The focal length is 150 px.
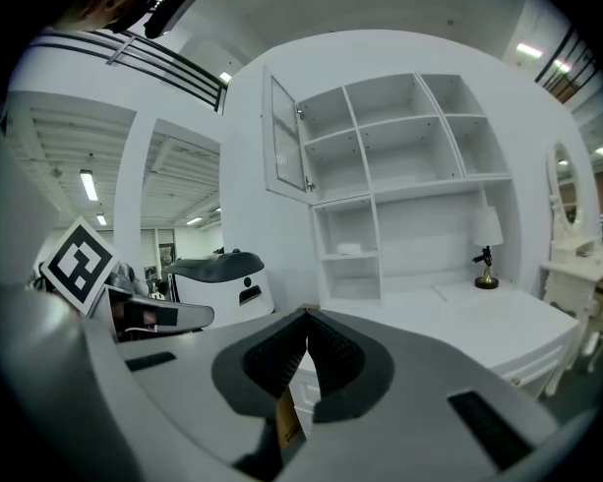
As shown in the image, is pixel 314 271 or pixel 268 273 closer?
pixel 314 271

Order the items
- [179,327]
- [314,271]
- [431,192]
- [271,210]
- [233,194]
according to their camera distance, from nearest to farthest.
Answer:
1. [179,327]
2. [431,192]
3. [314,271]
4. [271,210]
5. [233,194]

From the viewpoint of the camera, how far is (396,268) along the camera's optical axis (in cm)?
78.5

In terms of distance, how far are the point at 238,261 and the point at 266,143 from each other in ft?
2.02

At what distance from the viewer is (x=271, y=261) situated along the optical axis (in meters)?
1.23

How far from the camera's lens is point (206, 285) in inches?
25.84

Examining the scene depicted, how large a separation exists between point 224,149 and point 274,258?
1.51 metres

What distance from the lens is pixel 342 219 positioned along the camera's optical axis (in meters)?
0.90

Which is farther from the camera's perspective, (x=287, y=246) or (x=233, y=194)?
(x=233, y=194)

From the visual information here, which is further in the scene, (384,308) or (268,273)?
(268,273)

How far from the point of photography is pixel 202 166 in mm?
2326

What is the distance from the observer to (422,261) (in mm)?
715

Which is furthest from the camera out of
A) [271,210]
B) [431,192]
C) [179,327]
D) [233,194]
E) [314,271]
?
[233,194]

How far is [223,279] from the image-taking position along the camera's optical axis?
2.260 feet

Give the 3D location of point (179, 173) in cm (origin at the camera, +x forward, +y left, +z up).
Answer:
(230.3, 240.7, 131.9)

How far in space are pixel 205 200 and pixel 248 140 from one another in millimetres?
3533

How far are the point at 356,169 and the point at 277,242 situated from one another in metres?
0.78

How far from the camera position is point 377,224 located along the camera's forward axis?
593 mm

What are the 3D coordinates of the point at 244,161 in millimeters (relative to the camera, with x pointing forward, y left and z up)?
(1355, 583, 804)

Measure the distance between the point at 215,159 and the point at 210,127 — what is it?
0.73m

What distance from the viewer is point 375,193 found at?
58.4 centimetres

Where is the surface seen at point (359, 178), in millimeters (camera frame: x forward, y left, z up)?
(843, -358, 388)

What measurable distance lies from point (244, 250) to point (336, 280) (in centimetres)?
91.7
